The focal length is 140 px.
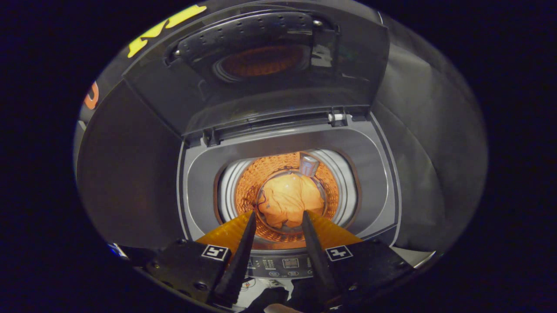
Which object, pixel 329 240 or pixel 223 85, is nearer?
pixel 329 240

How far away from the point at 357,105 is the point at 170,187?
1.279 ft

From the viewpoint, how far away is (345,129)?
0.668ft

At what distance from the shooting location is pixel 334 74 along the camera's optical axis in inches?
5.65

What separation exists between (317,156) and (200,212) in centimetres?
24.1

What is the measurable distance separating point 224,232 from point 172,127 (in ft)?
0.727

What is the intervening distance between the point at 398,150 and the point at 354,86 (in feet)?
1.569

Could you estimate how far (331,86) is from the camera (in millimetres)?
162

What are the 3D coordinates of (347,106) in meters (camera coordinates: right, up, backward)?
(0.106, 0.096, -0.197)

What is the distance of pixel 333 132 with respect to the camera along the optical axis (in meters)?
0.213

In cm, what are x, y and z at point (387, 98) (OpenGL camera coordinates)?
(42.3, 27.5, -39.4)

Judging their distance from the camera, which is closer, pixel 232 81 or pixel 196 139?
pixel 232 81

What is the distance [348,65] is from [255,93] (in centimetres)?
13.5

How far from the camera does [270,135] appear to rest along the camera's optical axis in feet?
0.703

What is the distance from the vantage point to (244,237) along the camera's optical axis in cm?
9.4

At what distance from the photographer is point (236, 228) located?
0.356ft

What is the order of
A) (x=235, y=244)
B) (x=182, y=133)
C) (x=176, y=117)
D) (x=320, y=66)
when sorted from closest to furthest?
(x=235, y=244)
(x=320, y=66)
(x=176, y=117)
(x=182, y=133)

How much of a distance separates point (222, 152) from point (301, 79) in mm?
187

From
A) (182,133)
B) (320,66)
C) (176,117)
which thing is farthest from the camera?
(182,133)

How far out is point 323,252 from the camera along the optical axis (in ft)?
0.227

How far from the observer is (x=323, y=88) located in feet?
0.548

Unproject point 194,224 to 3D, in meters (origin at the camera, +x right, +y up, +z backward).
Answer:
(-0.145, -0.127, -0.171)

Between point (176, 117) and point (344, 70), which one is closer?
point (344, 70)
